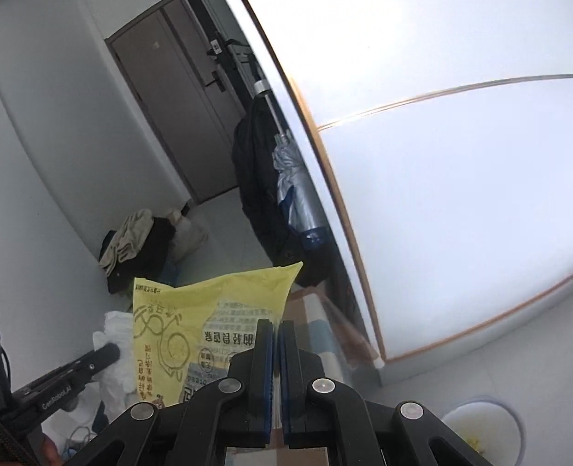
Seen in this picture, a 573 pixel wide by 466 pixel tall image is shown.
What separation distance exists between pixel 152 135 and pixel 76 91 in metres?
0.944

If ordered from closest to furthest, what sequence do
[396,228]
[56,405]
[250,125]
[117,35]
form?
[56,405] < [396,228] < [250,125] < [117,35]

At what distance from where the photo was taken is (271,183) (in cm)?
57.4

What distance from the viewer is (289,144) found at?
1.723 feet

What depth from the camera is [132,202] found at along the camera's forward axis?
1.930 metres

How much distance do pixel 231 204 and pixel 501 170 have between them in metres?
2.180

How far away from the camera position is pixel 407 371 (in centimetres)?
64.2

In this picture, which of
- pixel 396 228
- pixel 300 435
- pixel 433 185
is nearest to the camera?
pixel 300 435

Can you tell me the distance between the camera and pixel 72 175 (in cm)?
136.6

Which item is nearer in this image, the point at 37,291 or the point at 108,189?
the point at 37,291

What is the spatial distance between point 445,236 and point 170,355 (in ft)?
1.489

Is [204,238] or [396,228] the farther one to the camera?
[204,238]

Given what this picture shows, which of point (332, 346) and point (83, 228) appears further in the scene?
point (83, 228)

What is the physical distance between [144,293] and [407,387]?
750 mm

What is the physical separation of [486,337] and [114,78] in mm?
3131

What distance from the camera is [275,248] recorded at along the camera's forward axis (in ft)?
2.138

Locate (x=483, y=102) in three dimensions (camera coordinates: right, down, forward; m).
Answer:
(0.293, -0.199, 0.315)

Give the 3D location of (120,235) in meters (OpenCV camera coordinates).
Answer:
(-0.920, 0.001, 1.395)

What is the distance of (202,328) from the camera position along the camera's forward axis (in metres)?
0.140

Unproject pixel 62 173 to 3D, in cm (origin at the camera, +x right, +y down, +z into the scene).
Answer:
(-132.3, -38.7, 128.2)

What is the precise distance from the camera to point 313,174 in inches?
14.77

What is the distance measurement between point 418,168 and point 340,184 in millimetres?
119

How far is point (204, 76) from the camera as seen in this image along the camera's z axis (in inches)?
86.45
